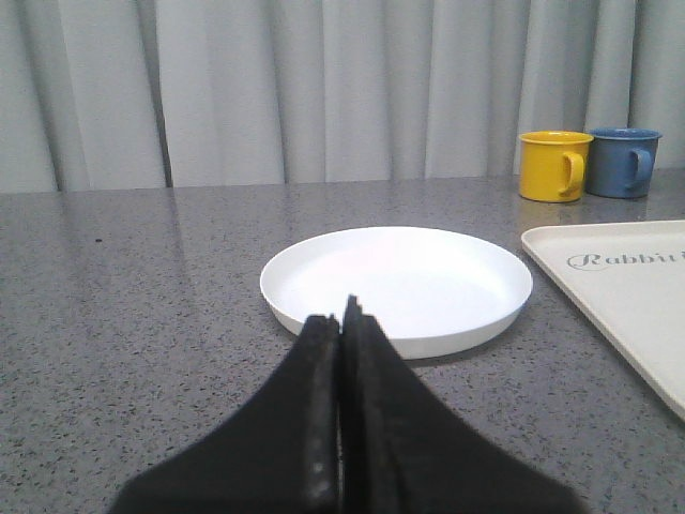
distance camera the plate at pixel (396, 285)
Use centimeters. 39.4 centimetres
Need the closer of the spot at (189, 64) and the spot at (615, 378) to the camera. the spot at (615, 378)
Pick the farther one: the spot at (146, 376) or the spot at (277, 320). the spot at (277, 320)
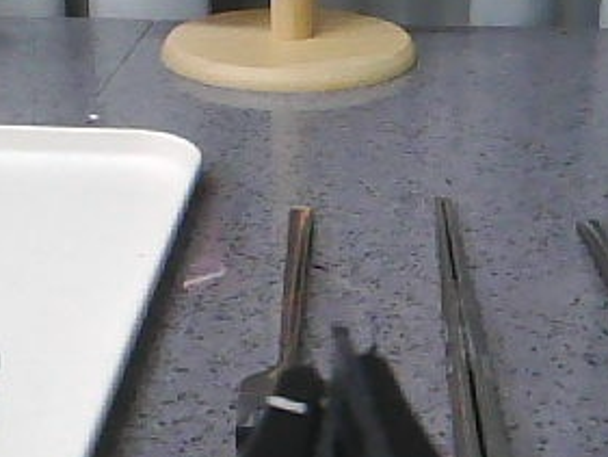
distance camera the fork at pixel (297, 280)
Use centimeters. 36.6 centimetres
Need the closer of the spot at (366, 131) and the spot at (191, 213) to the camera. the spot at (191, 213)
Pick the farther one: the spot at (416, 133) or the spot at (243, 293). the spot at (416, 133)
